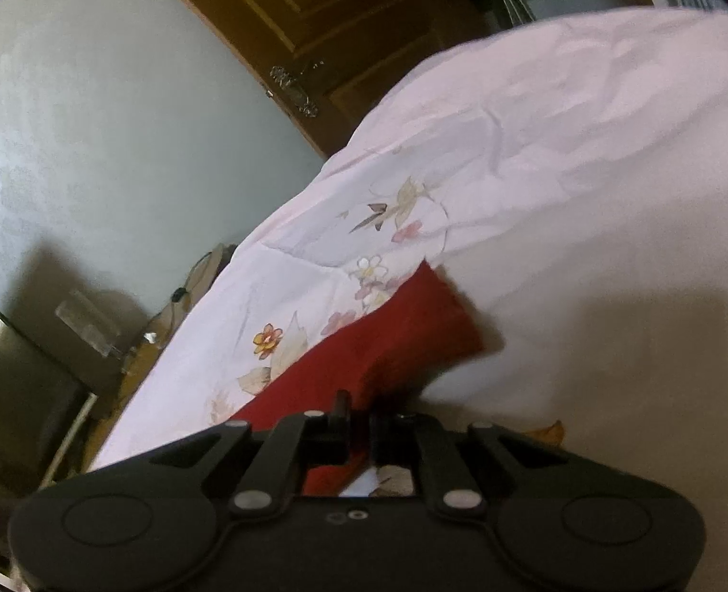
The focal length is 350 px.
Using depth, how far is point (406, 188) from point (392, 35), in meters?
About 1.104 meters, straight-line.
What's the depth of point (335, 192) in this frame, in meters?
About 0.328 meters.
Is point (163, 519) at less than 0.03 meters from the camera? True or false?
false
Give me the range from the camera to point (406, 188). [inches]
Around 9.6 inches.
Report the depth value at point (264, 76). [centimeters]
Somewhere near 86.4 centimeters.
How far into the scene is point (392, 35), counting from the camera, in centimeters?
Looks like 97.5 centimeters.
